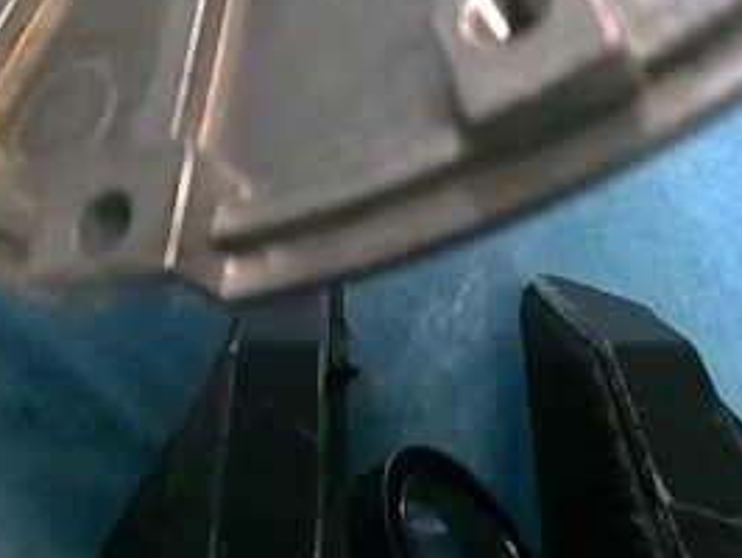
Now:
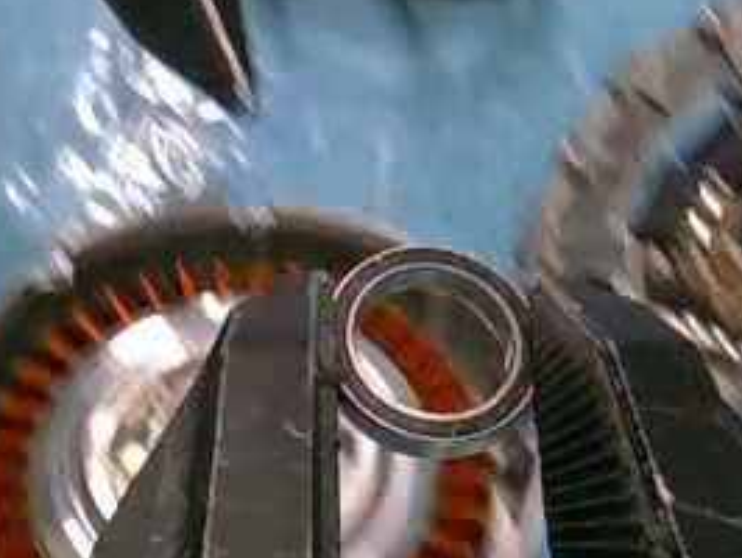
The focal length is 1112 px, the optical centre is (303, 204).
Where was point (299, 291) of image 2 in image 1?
on the gripper
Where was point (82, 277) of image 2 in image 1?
out of view
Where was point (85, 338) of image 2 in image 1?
out of view
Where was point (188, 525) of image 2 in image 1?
on the gripper
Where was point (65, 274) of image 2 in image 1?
out of view
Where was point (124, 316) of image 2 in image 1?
out of view
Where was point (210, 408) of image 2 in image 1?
on the gripper
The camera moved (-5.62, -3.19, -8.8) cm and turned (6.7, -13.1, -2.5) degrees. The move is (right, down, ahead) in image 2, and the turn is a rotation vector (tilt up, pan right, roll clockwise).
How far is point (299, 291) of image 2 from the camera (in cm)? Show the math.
Match in image 1: it moves with the camera, so can't triangulate
Estimated depth ≈ 9.4 cm
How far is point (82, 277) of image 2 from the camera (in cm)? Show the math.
Match in image 1: out of view, so can't triangulate
Estimated depth ≈ 18.3 cm
